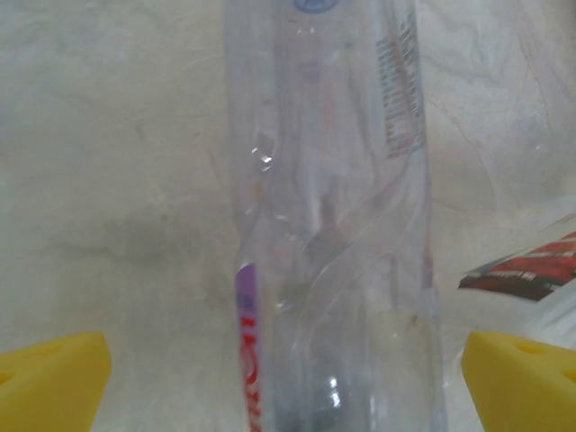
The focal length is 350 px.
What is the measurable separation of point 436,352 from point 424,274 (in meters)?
0.034

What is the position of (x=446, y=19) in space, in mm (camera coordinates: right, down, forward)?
(76, -91, 161)

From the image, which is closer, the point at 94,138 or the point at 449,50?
the point at 94,138

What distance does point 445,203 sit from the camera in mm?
155

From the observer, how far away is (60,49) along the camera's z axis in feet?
0.353

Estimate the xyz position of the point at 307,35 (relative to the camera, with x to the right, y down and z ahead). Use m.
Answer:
(0.010, -0.071, 0.137)

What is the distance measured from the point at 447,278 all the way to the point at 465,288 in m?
0.040

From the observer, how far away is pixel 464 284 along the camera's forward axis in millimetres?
117

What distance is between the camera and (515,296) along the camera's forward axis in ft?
0.323

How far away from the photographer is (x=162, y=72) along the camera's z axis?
4.63 inches

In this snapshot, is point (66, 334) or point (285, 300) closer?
point (66, 334)

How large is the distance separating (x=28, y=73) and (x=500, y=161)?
19.2cm

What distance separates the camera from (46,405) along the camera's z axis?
0.070 meters

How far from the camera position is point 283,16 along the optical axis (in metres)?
0.134

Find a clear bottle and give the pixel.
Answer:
(334,225)

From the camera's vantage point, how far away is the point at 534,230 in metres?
0.173

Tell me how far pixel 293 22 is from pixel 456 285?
0.129 metres

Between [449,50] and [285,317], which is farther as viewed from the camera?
[449,50]
